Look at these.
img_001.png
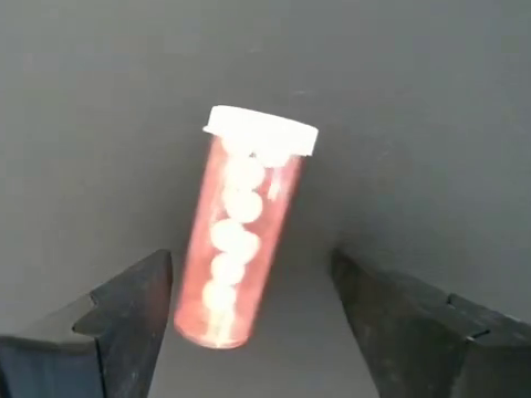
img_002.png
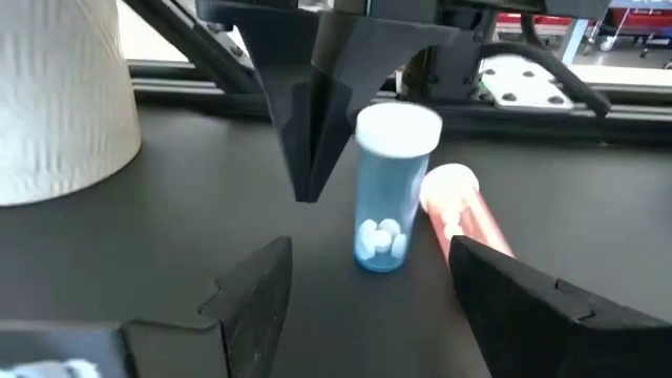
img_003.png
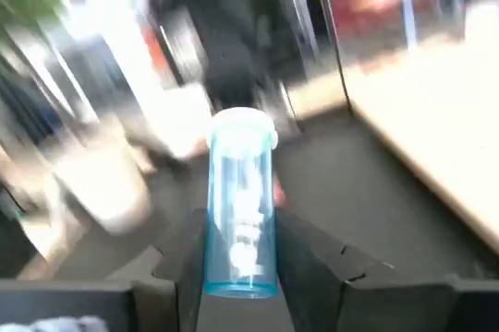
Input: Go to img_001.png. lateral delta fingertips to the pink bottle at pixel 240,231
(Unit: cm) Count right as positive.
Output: -0.5
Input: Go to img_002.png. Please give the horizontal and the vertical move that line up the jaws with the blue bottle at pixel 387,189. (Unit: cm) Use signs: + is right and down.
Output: (0.7, -1.5)
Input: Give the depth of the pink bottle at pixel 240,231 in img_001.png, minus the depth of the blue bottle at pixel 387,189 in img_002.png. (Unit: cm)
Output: -2.5
